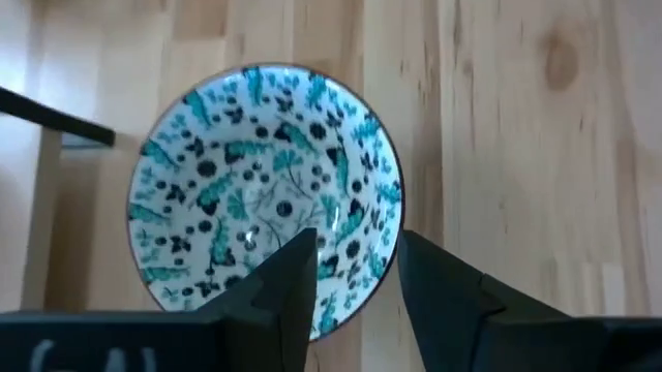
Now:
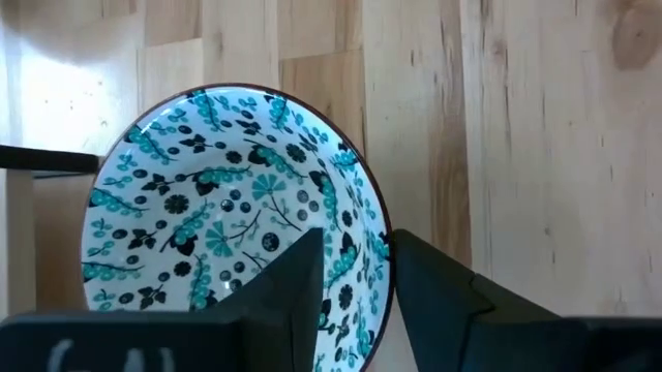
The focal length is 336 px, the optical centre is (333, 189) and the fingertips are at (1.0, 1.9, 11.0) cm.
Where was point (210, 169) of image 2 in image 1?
[239, 142]
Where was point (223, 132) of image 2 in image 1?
[260, 107]
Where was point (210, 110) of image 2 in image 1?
[257, 85]
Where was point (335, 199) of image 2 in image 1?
[347, 171]
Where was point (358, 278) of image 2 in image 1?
[366, 232]
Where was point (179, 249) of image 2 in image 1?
[203, 209]
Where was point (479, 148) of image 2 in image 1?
[451, 143]
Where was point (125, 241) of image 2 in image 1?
[164, 192]
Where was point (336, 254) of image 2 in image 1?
[344, 218]
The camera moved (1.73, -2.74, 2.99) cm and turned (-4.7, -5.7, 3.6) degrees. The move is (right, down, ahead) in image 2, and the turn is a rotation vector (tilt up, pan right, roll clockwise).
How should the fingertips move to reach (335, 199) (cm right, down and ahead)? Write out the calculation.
In image 1: (347, 171)
Lens distortion: small
Without the rotation = (347, 171) rotated by (4.7, 5.7, -3.6) degrees = (379, 141)
Shift in y = 141 - 199 = -58 px
Pixels from centre = 141 - 189 = -48 px
Depth = (focal length · move down - pixels from centre · move ahead) / shift = (336 · (-2.74) - (-48) · 2.99) / (-58) = (-920.64 - (-143.52)) / (-58) = -777.12 / (-58) = 13.4 cm
Right of the camera = (x - centre x) · depth / focal length = (335 - 333) · 13.4 / 336 = 0.1 cm
Down from the camera = (y - centre y) · depth / focal length = (199 - 189) · 13.4 / 336 = 0.4 cm
Offset = (right, down, depth) - fingertips = (0.1, 0.4, 13.4) - (1.0, 1.9, 11.0) = (-0.9, -1.5, 2.4) cm
Would the fingertips close on that exact spot? no
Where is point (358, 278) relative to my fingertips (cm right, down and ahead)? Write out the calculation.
In image 1: (366, 232)
Lens distortion: small
Without the rotation = (366, 232) rotated by (4.7, 5.7, -3.6) degrees = (402, 201)
Shift in y = 201 - 278 = -77 px
Pixels from centre = 201 - 189 = 12 px
Depth = (focal length · move down - pixels from centre · move ahead) / shift = (336 · (-2.74) - 12 · 2.99) / (-77) = (-920.64 - 35.88) / (-77) = -956.52 / (-77) = 12.4 cm
Right of the camera = (x - centre x) · depth / focal length = (358 - 333) · 12.4 / 336 = 0.9 cm
Down from the camera = (y - centre y) · depth / focal length = (278 - 189) · 12.4 / 336 = 3.3 cm
Offset = (right, down, depth) - fingertips = (0.9, 3.3, 12.4) - (1.0, 1.9, 11.0) = (-0.1, 1.4, 1.4) cm
Would the fingertips close on that exact spot? no
